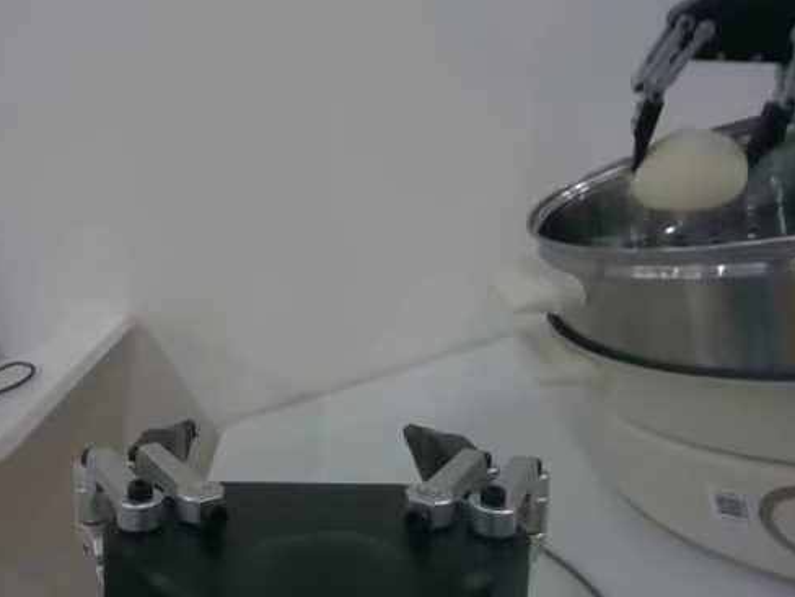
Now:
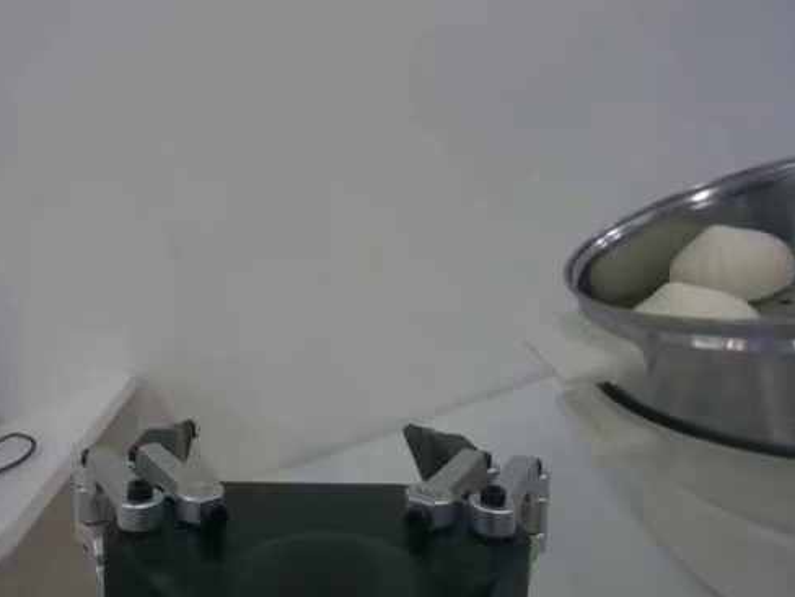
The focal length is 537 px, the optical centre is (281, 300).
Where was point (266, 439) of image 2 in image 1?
[254, 380]
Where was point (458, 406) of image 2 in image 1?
[437, 356]
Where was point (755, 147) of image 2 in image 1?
[738, 112]
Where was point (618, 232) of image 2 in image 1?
[584, 185]
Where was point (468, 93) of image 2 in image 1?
[460, 49]
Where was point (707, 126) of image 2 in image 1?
[693, 89]
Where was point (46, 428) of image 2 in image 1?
[45, 359]
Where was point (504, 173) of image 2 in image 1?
[492, 130]
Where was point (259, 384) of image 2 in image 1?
[249, 327]
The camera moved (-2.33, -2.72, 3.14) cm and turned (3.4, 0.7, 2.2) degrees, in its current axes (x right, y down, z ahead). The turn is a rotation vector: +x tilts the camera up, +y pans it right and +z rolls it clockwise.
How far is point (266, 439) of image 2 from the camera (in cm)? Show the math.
Same point in image 1: (254, 380)
Lens distortion: small
Corrected for the turn = (254, 380) rotated by (-3.4, -0.7, -2.2) degrees = (251, 414)
Parallax in y = 414 - 439 = -25 px
Pixels from centre = 414 - 300 = 114 px
Depth = (focal length * move down - pixels from centre * move ahead) / parallax = (537 * (-2.72) - 114 * 3.14) / (-25) = (-1460.64 - 357.96) / (-25) = -1818.6 / (-25) = 72.7 cm
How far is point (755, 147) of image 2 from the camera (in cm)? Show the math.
Same point in image 1: (738, 112)
Lens distortion: small
Corrected for the turn = (738, 112) rotated by (-3.4, -0.7, -2.2) degrees = (711, 132)
Parallax in x = 711 - 755 = -44 px
Pixels from centre = 711 - 281 = 430 px
Depth = (focal length * move right - pixels from centre * move ahead) / parallax = (537 * (-2.33) - 430 * 3.14) / (-44) = (-1251.21 - 1350.2) / (-44) = -2601.41 / (-44) = 59.1 cm
